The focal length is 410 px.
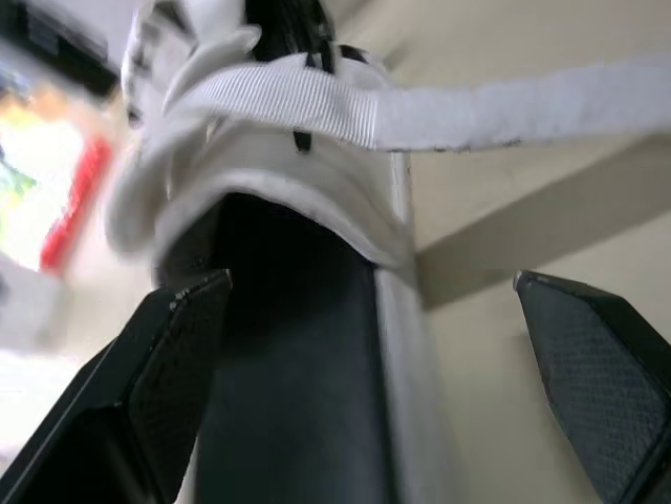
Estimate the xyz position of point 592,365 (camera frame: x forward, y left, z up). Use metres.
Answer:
(0.068, -0.043, -0.019)

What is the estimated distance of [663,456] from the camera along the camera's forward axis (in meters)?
0.056

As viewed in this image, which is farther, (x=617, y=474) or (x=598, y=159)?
(x=598, y=159)

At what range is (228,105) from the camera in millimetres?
103

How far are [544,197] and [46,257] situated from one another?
0.470 meters

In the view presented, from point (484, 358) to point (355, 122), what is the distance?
0.225ft

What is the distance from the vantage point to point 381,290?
123mm

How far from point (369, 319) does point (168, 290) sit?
60 millimetres

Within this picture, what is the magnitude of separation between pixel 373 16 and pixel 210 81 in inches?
6.67

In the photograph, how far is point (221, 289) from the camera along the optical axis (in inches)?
3.68

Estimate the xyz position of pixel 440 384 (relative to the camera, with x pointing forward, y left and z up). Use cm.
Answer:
(10.8, -2.8, -3.5)

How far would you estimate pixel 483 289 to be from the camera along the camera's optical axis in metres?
0.118

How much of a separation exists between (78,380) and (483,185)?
123 millimetres

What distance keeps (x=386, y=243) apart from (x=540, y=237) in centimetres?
4.4

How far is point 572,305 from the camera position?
7.6 centimetres

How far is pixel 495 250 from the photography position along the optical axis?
0.123m

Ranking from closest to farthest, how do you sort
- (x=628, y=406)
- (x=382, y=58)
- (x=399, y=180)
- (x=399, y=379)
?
(x=628, y=406)
(x=399, y=379)
(x=399, y=180)
(x=382, y=58)

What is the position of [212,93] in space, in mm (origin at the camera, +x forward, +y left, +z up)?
(105, 31, 40)

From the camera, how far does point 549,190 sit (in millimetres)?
120

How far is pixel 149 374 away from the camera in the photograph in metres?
0.060

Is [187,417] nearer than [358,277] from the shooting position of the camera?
Yes

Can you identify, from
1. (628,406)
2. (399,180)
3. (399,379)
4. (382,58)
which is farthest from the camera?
(382,58)

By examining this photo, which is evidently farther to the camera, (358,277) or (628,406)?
(358,277)
